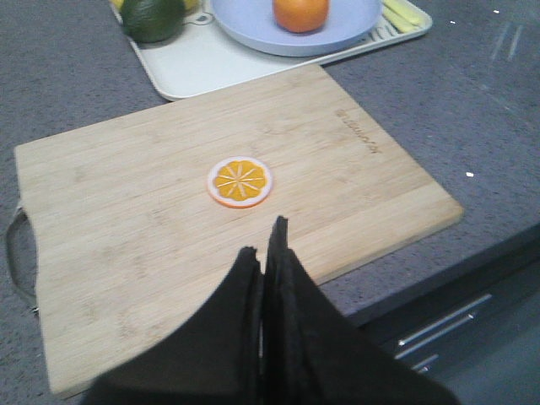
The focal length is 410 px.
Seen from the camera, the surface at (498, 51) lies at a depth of 52.2 cm.
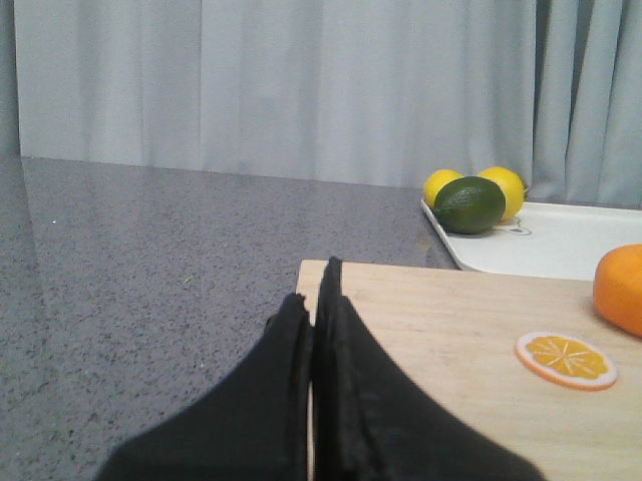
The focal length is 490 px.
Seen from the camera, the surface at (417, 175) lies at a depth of 78.1 cm.
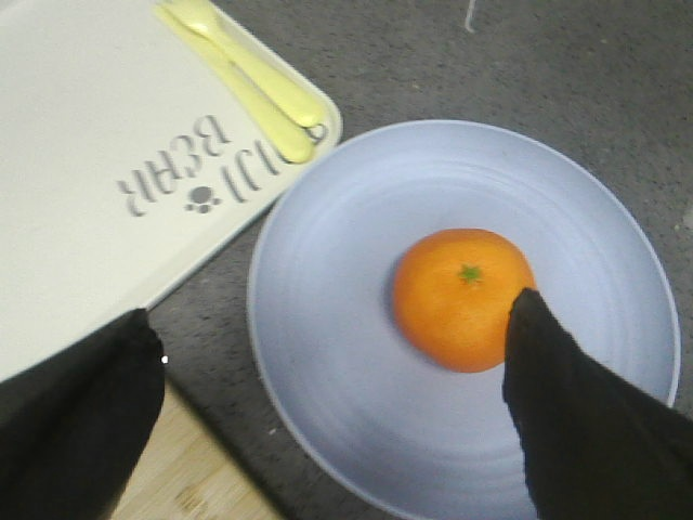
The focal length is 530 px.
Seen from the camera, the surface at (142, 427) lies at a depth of 9.6 cm.
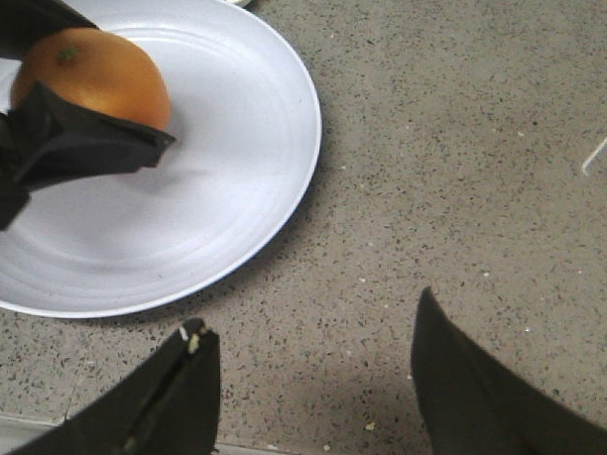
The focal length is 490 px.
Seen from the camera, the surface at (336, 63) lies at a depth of 34.1 cm.
